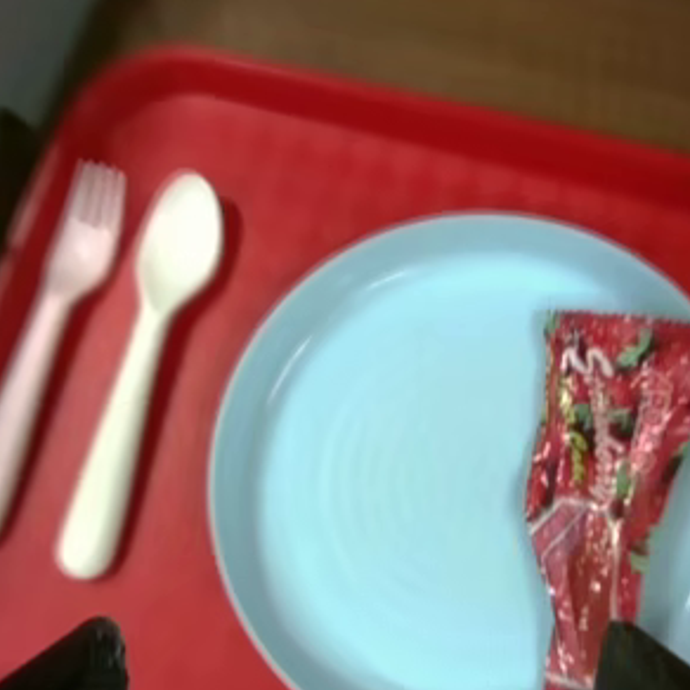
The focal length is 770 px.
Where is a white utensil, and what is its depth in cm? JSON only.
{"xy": [185, 223], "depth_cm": 30.4}
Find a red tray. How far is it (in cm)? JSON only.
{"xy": [332, 159], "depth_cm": 31.0}
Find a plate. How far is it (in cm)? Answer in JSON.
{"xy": [379, 412], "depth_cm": 28.2}
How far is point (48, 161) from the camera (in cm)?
31.6
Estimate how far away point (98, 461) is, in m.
0.29
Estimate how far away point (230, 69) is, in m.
0.31
